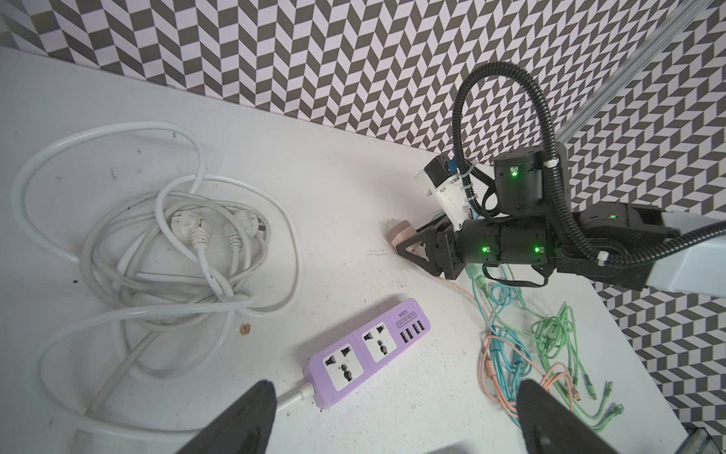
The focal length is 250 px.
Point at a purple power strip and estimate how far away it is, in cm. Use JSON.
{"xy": [336, 371], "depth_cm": 26.2}
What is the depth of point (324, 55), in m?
0.455
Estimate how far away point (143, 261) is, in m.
0.263
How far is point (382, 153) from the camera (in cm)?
56.6
